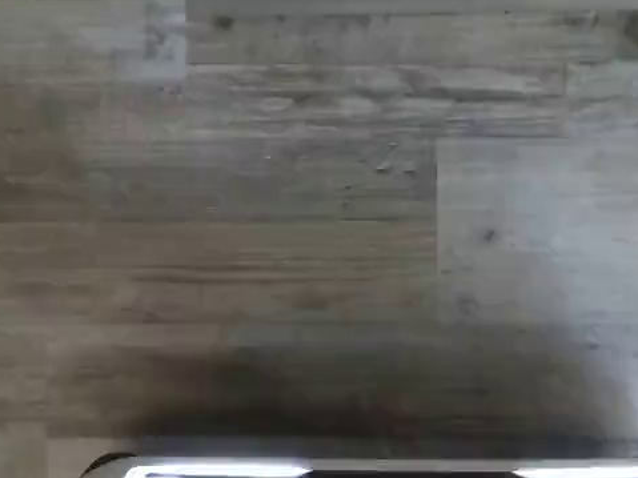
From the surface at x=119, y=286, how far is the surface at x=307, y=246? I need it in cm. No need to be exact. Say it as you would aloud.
nineteen centimetres
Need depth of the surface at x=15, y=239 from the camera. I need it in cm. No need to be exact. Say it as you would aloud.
eighty centimetres
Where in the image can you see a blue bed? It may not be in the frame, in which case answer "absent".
absent
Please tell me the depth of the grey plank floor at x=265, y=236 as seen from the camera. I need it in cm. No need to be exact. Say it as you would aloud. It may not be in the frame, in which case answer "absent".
eighty centimetres
